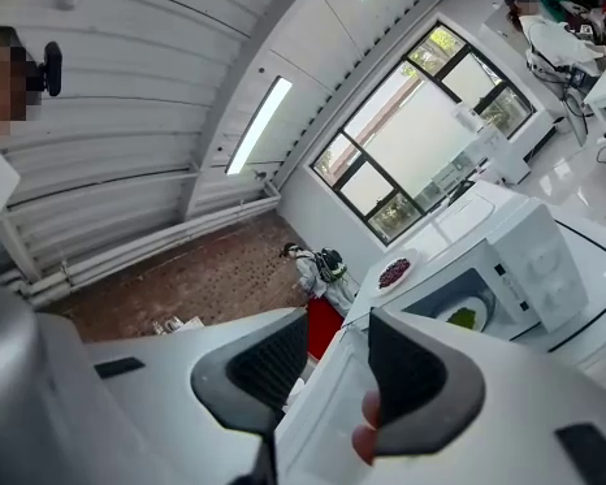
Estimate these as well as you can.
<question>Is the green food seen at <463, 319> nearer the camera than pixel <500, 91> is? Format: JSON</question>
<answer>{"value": true}</answer>
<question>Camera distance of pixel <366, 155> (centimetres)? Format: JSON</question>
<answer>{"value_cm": 307}</answer>
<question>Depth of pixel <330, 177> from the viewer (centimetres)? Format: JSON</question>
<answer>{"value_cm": 360}</answer>
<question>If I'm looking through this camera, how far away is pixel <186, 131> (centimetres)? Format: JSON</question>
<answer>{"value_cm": 168}</answer>
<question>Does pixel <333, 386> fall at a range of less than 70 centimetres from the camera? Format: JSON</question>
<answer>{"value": true}</answer>
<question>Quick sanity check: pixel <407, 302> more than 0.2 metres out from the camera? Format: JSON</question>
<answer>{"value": true}</answer>
